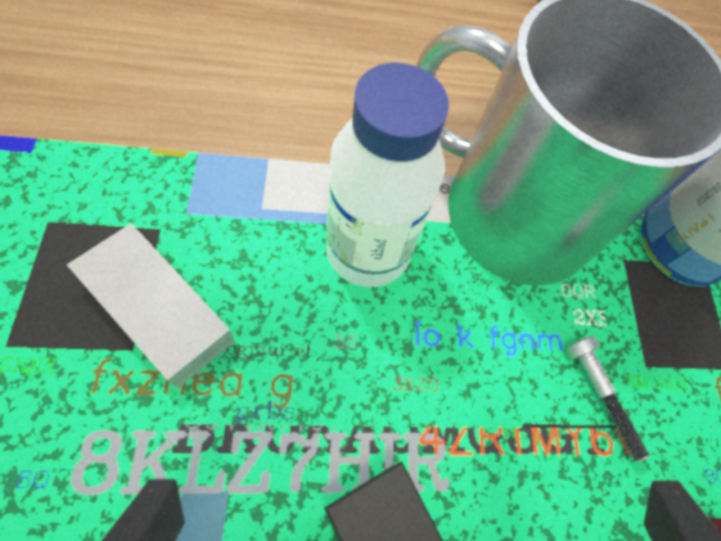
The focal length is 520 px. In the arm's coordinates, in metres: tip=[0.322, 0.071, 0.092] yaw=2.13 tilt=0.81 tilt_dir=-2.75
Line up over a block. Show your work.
Block: at (384, 517)
Going straight down, the gripper lands at: (377, 502)
Offset right in the picture: about 0.003 m
Offset up in the picture: about -0.005 m
Picture right, in the arm's axes = (cos(yaw), sin(yaw)) = (cos(2.13), sin(2.13)) = (-0.531, 0.848)
Picture up, in the arm's axes = (-sin(yaw), cos(yaw)) = (-0.848, -0.531)
Move = offset right * picture right + offset up * picture up = 0.003 * (-0.531, 0.848) + (-0.005) * (-0.848, -0.531) = (0.003, 0.005) m
Target = tip + move = (0.322, 0.071) + (0.003, 0.005) = (0.325, 0.076) m
Distance to move = sqrt(0.003^2 + 0.005^2) = 0.006 m
Lined up to begin with (within 0.02 m)? 0.006 < 0.02, so yes
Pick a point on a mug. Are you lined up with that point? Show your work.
Mug: at (612, 91)
Going straight down, the gripper lands at: (377, 502)
Offset right in the picture: about 0.102 m
Offset up in the picture: about 0.172 m
Picture right, in the arm's axes = (cos(yaw), sin(yaw)) = (cos(2.13), sin(2.13)) = (-0.531, 0.848)
Picture up, in the arm's axes = (-sin(yaw), cos(yaw)) = (-0.848, -0.531)
Move = offset right * picture right + offset up * picture up = 0.102 * (-0.531, 0.848) + 0.172 * (-0.848, -0.531) = (-0.200, -0.005) m
Target = tip + move = (0.322, 0.071) + (-0.200, -0.005) = (0.122, 0.066) m
Distance to move = sqrt((-0.200)^2 + (-0.005)^2) = 0.200 m
Lined up (within 0.02 m)? 0.200 >= 0.02, so no
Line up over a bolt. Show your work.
Bolt: at (607, 395)
Going straight down, the gripper lands at: (377, 502)
Offset right in the picture: about 0.105 m
Offset up in the picture: about 0.043 m
Picture right, in the arm's axes = (cos(yaw), sin(yaw)) = (cos(2.13), sin(2.13)) = (-0.531, 0.848)
Picture up, in the arm's axes = (-sin(yaw), cos(yaw)) = (-0.848, -0.531)
Move = offset right * picture right + offset up * picture up = 0.105 * (-0.531, 0.848) + 0.043 * (-0.848, -0.531) = (-0.092, 0.066) m
Target = tip + move = (0.322, 0.071) + (-0.092, 0.066) = (0.230, 0.137) m
Distance to move = sqrt((-0.092)^2 + 0.066^2) = 0.113 m
Lined up to begin with (within 0.02 m)? 0.113 >= 0.02, so no
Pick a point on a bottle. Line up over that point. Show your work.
Bottle: at (384, 172)
Going straight down, the gripper lands at: (377, 502)
Offset right in the picture: about -0.007 m
Offset up in the picture: about 0.099 m
Picture right, in the arm's axes = (cos(yaw), sin(yaw)) = (cos(2.13), sin(2.13)) = (-0.531, 0.848)
Picture up, in the arm's axes = (-sin(yaw), cos(yaw)) = (-0.848, -0.531)
Move = offset right * picture right + offset up * picture up = -0.007 * (-0.531, 0.848) + 0.099 * (-0.848, -0.531) = (-0.080, -0.059) m
Target = tip + move = (0.322, 0.071) + (-0.080, -0.059) = (0.242, 0.012) m
Distance to move = sqrt((-0.080)^2 + (-0.059)^2) = 0.099 m
Lined up to begin with (within 0.02 m)? 0.099 >= 0.02, so no
